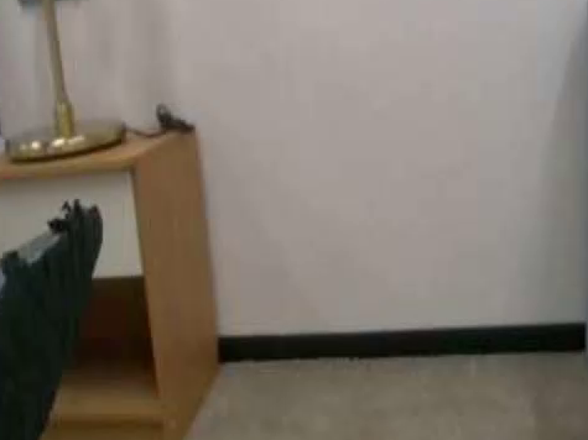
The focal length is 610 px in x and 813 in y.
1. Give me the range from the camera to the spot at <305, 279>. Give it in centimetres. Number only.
138
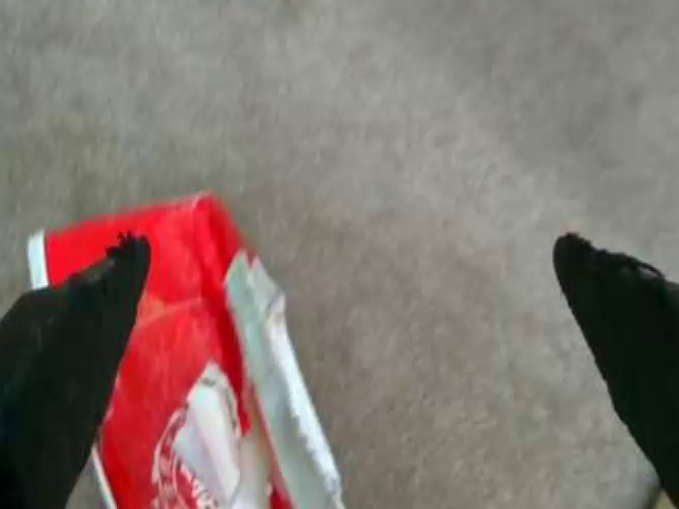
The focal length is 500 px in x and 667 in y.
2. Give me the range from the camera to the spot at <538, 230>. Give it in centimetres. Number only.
28
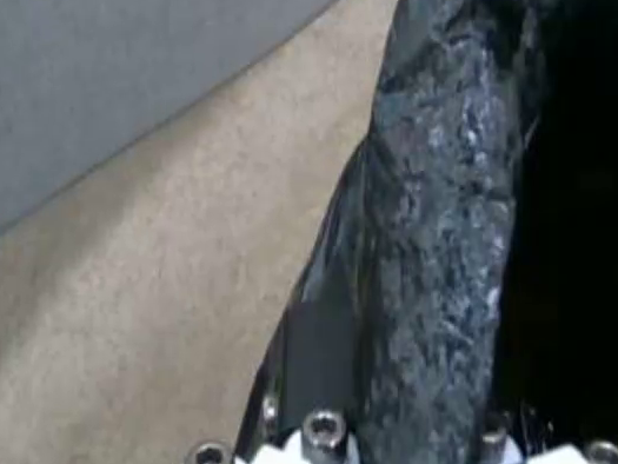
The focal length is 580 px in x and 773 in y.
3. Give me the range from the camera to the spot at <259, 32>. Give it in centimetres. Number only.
66
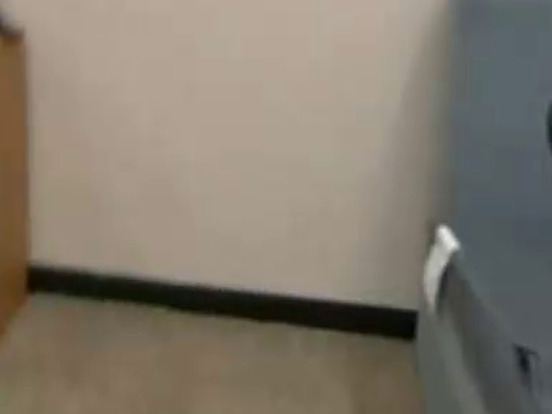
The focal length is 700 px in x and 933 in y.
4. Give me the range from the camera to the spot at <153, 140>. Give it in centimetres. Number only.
141
